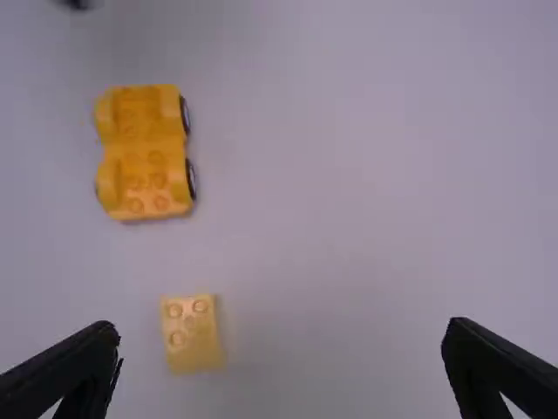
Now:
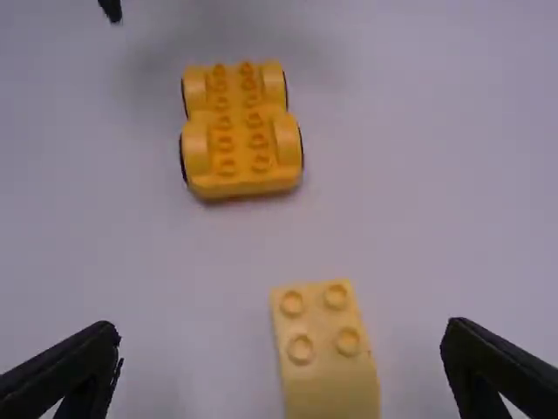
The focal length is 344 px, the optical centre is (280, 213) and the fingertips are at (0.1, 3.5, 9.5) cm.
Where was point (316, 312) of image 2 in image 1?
[187, 316]
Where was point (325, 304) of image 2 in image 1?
[194, 311]
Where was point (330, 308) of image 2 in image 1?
[197, 313]
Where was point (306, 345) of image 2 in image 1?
[180, 336]
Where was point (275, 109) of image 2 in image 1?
[172, 145]
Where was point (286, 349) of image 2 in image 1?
[168, 338]
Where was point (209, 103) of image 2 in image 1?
[119, 135]
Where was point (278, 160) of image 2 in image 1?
[173, 197]
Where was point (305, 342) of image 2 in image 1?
[180, 334]
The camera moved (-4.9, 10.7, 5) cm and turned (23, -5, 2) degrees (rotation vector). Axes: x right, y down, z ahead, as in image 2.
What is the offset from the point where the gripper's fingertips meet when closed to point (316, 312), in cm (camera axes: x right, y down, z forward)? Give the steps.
In image 1: (187, 316)
Lens distortion: small
Corrected for the turn = (187, 316) rotated by (-23, 5, -2) degrees = (208, 497)
Shift in y = 497 - 312 = 185 px
Pixels from centre = 497 - 213 = 284 px
Depth = (focal length * move down - pixels from centre * move ahead) / shift = (344 * 10.7 - 284 * 5) / 185 = (3680.8 - 1420) / 185 = 2260.8 / 185 = 12.2 cm
Right of the camera = (x - centre x) * depth / focal length = (316 - 280) * 12.2 / 344 = 1.3 cm
Down from the camera = (y - centre y) * depth / focal length = (312 - 213) * 12.2 / 344 = 3.5 cm
Offset = (right, down, depth) - fingertips = (1.3, 3.5, 12.2) - (0.1, 3.5, 9.5) = (1.2, 0.0, 2.7) cm
Between the fingers? no
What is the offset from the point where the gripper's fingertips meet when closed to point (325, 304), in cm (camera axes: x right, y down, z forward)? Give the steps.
In image 1: (194, 311)
Lens distortion: small
Corrected for the turn = (194, 311) rotated by (-23, 5, -2) degrees = (216, 490)
Shift in y = 490 - 304 = 186 px
Pixels from centre = 490 - 213 = 277 px
Depth = (focal length * move down - pixels from centre * move ahead) / shift = (344 * 10.7 - 277 * 5) / 186 = (3680.8 - 1385) / 186 = 2295.8 / 186 = 12.3 cm
Right of the camera = (x - centre x) * depth / focal length = (325 - 280) * 12.3 / 344 = 1.6 cm
Down from the camera = (y - centre y) * depth / focal length = (304 - 213) * 12.3 / 344 = 3.3 cm
Offset = (right, down, depth) - fingertips = (1.6, 3.3, 12.3) - (0.1, 3.5, 9.5) = (1.5, -0.2, 2.8) cm
Between the fingers? no
